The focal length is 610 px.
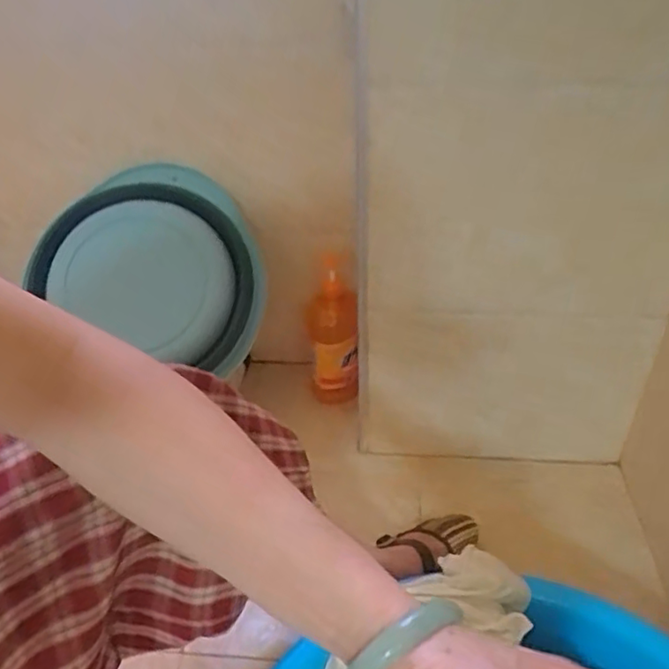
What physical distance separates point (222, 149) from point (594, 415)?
2.378ft

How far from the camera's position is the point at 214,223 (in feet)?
3.01

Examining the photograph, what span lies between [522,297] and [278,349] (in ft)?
1.62

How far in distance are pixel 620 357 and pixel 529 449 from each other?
0.677 ft

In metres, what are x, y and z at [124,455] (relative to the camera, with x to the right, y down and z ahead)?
(-0.105, 0.060, 0.301)

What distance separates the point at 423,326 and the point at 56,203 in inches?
25.19

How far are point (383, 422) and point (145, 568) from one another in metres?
0.53

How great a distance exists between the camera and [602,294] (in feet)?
2.67

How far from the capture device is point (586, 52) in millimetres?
595

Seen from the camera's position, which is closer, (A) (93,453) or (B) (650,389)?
(A) (93,453)

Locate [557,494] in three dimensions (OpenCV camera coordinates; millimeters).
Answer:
(345, 248, 938)

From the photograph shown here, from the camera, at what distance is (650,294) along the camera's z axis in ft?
2.67

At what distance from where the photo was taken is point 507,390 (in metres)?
0.93

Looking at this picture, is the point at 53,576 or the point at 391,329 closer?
the point at 53,576

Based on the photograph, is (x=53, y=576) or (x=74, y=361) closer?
(x=74, y=361)

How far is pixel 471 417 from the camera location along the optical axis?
0.96m

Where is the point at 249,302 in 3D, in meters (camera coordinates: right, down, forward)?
(-0.130, -0.049, 0.926)

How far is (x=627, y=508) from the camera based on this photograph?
35.70 inches

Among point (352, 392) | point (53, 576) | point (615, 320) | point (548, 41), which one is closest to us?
point (53, 576)

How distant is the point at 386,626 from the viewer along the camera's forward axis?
269mm

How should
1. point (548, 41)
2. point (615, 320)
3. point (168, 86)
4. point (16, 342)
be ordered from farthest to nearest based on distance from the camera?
point (168, 86) → point (615, 320) → point (548, 41) → point (16, 342)

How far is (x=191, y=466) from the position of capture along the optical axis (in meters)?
0.30

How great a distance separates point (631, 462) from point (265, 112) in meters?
0.77
